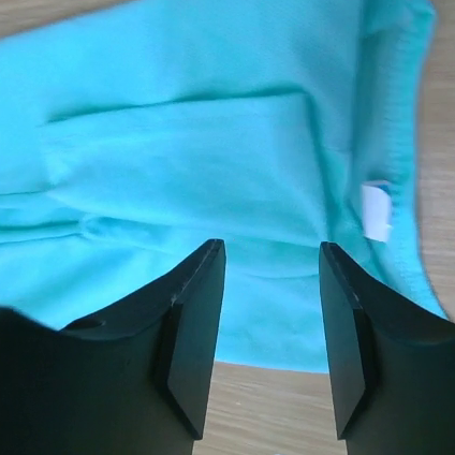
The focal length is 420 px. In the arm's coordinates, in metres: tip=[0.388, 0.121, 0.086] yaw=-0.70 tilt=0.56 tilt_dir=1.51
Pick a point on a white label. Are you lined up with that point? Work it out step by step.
White label: pixel (375, 210)
Going straight down, the gripper lands at: (314, 187)
Gap right in the image ≈ 0.029 m
Gap up in the image ≈ -0.010 m
Image right, in the arm's axes = (cos(yaw), sin(yaw)) = (cos(-0.70), sin(-0.70)) = (0.765, -0.644)
Image up, in the arm's axes = (-sin(yaw), cos(yaw)) = (0.644, 0.765)
Move = gap right × image right + gap up × image up = 0.029 × (0.765, -0.644) + (-0.010) × (0.644, 0.765) = (0.016, -0.026) m
Goal = tip + move = (0.388, 0.121) + (0.016, -0.026) = (0.404, 0.095) m
Distance to move = √(0.016² + (-0.026)²) = 0.031 m
Lined up (within 0.02 m)? 0.031 ≥ 0.02, so no
